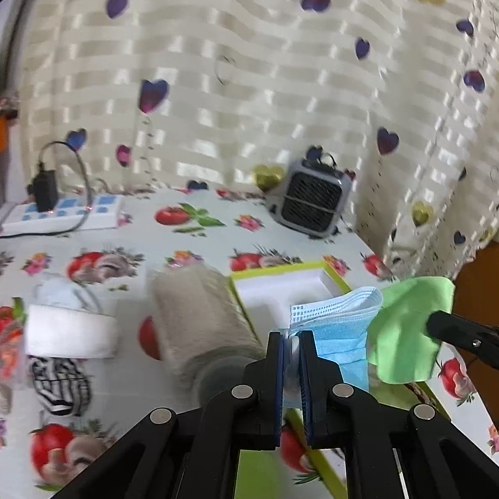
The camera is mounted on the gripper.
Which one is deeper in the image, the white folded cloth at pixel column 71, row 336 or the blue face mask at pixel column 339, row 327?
The white folded cloth.
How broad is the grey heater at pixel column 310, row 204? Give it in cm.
Approx. 12.2 cm.
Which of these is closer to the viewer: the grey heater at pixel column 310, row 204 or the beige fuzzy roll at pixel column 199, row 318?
The beige fuzzy roll.
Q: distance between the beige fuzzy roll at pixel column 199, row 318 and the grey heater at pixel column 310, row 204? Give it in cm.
Approx. 31.6 cm.
